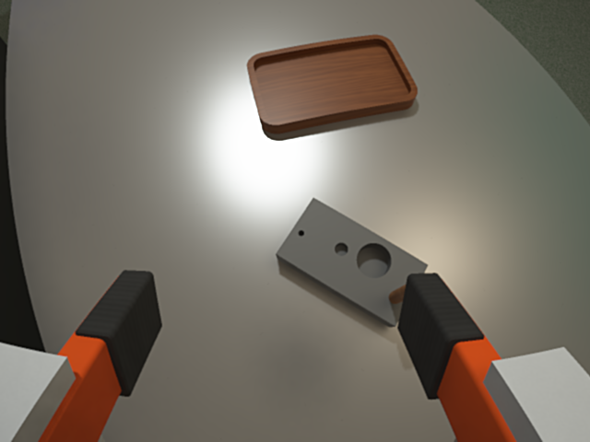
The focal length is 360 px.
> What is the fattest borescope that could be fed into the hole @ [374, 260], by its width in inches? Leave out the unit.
1.3
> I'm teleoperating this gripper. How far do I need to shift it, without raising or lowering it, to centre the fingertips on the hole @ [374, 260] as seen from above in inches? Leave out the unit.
3.7
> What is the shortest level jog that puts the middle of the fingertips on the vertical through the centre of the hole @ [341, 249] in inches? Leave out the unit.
3.3
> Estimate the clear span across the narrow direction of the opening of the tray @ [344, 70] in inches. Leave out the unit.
3.9
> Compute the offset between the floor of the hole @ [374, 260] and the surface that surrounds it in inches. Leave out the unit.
0.7
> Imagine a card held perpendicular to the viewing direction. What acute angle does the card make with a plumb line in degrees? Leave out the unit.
72
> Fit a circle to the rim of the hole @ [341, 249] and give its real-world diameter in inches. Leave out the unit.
0.5
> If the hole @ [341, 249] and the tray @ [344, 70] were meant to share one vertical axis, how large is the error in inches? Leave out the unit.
8.4
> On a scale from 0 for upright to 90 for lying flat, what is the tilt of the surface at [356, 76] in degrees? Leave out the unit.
90
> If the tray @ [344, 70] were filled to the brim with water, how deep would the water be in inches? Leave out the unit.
0.4
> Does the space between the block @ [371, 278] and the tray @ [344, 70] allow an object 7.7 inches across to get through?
Nope.
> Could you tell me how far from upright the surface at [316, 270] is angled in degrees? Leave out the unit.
90
